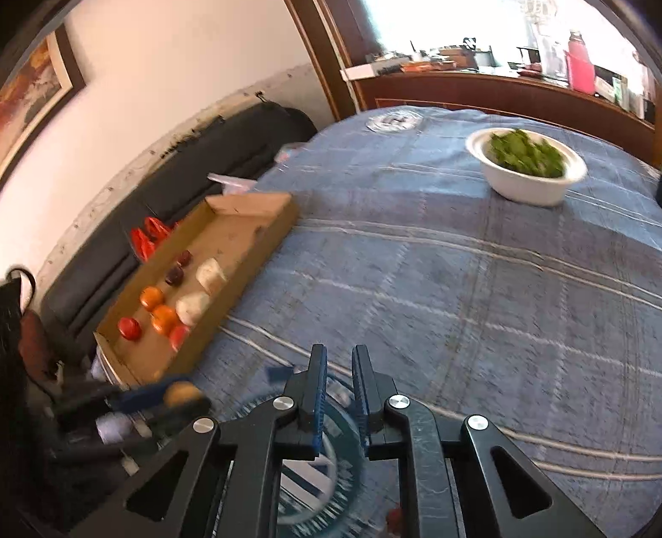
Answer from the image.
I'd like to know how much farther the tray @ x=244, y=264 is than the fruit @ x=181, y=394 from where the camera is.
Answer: By about 135 mm.
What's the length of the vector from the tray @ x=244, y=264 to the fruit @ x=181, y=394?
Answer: I'd say 158 mm.
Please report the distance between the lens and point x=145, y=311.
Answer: Point x=145, y=311 sits about 311 mm away.
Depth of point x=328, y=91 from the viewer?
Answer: About 1187 mm.
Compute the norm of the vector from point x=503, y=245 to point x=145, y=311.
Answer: Just about 456 mm.
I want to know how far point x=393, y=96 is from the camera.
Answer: Around 865 mm.
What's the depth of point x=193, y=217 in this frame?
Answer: Its depth is about 403 mm.
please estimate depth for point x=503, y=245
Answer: Close to 204 mm.
